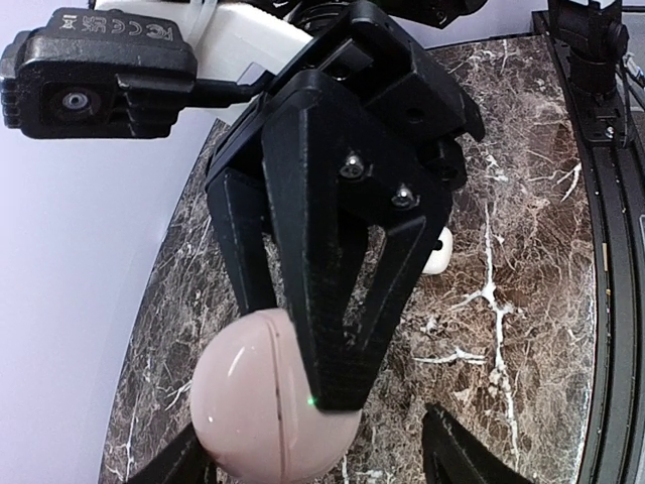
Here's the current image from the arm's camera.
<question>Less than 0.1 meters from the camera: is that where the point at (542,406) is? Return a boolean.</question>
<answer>false</answer>
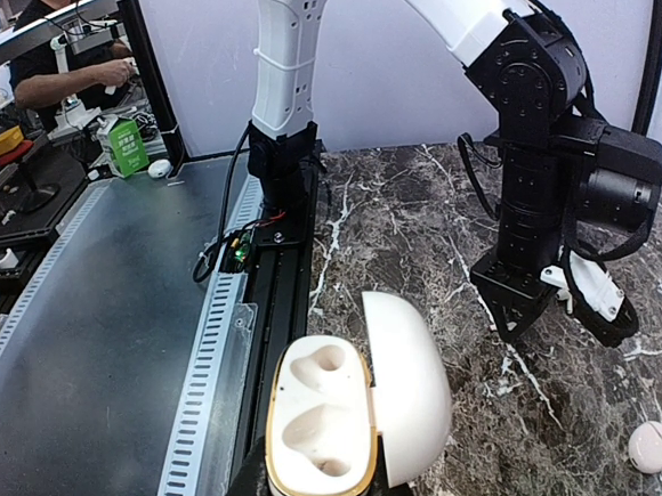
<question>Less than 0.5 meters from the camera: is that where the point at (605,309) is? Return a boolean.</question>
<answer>true</answer>
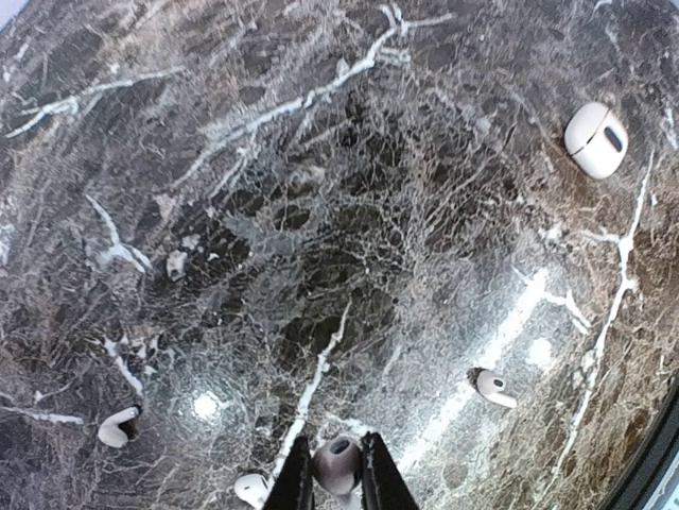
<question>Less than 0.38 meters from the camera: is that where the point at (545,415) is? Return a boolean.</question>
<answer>true</answer>
